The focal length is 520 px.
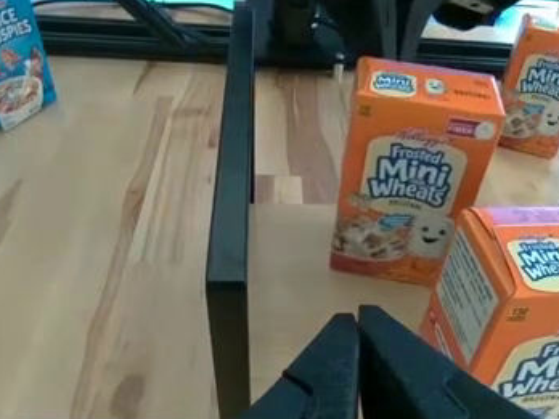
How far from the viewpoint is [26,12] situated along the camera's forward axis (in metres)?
0.492

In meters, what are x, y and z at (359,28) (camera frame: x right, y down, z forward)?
(0.047, -0.106, 0.310)

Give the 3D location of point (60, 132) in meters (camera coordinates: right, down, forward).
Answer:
(-0.208, -0.073, 0.514)

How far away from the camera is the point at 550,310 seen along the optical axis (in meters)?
0.159

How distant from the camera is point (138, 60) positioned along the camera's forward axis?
0.644m

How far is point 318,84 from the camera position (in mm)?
621

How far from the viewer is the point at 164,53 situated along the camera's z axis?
0.644 metres

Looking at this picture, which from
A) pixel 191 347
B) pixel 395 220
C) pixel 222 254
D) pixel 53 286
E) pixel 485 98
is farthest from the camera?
pixel 53 286

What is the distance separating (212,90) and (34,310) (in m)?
0.327

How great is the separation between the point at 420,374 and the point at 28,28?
20.80 inches

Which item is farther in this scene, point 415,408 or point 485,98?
point 485,98

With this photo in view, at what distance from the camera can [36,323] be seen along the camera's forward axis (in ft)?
1.119

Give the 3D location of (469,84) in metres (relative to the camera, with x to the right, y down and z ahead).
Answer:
(0.097, -0.064, 0.264)

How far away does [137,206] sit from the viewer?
0.436 m

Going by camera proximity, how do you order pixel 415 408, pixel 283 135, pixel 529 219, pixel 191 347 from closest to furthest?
pixel 415 408 → pixel 529 219 → pixel 191 347 → pixel 283 135

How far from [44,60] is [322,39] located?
313 mm

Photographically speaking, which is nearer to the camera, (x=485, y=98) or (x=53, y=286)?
(x=485, y=98)

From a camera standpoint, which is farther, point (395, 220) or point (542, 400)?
point (395, 220)

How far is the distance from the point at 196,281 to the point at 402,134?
189mm

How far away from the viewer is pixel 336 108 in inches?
22.80

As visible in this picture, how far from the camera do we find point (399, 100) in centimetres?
24.8

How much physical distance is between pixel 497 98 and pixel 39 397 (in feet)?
0.977

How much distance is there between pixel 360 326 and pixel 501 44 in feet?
2.406
